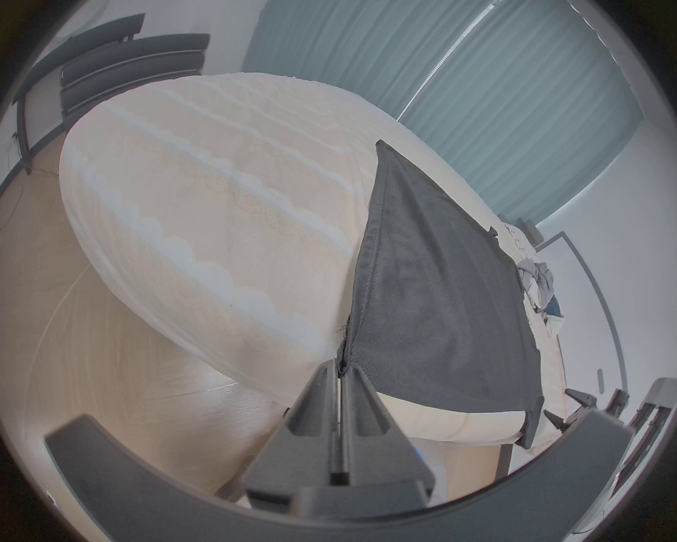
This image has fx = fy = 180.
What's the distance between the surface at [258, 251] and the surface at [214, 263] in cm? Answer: Around 2.7cm
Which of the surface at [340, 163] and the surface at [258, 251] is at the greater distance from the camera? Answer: The surface at [340, 163]
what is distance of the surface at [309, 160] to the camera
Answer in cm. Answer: Around 18.4cm
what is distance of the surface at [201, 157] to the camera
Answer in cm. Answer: Around 11.6cm
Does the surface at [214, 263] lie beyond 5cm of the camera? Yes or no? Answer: Yes
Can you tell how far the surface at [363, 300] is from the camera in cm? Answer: Around 13.1cm
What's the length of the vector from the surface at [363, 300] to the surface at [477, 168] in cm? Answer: Around 188.2cm
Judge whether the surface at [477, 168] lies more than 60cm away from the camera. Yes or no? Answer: Yes
